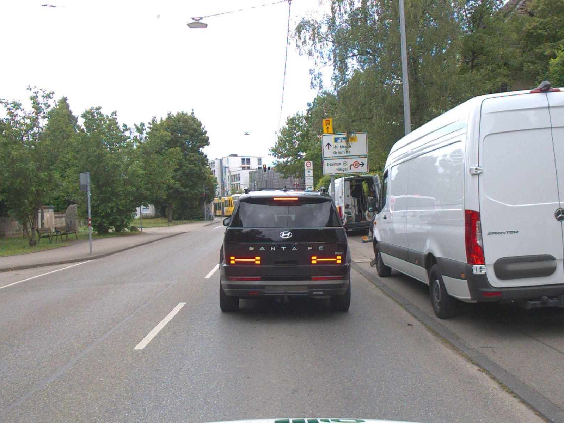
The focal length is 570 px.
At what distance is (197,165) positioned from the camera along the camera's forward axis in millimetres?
61880

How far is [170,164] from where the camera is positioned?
3765 cm

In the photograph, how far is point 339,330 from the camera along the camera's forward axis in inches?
279

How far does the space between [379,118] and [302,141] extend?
143 ft

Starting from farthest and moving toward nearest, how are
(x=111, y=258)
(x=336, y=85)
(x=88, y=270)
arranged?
(x=336, y=85), (x=111, y=258), (x=88, y=270)

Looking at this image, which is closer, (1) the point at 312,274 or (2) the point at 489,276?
(2) the point at 489,276

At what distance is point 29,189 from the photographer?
24229 mm

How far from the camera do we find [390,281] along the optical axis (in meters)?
11.0

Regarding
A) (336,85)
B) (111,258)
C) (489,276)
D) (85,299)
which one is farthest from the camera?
(336,85)

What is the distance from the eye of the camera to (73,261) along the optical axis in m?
19.5

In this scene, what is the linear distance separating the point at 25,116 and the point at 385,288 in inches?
799

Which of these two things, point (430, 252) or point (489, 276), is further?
point (430, 252)

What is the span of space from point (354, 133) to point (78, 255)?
12359mm

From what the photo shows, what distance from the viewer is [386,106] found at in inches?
866

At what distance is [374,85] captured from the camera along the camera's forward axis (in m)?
22.6

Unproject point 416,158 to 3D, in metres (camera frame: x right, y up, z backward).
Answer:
(2.08, 0.78, -8.74)

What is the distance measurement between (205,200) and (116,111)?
120 ft

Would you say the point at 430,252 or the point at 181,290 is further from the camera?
the point at 181,290

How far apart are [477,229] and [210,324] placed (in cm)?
352

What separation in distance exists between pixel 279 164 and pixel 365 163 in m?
42.4

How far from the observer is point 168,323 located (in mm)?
7390

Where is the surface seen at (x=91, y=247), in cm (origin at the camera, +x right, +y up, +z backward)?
(-838, -152, -2519)

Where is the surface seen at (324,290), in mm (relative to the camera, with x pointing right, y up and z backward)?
(560, -988, -7443)
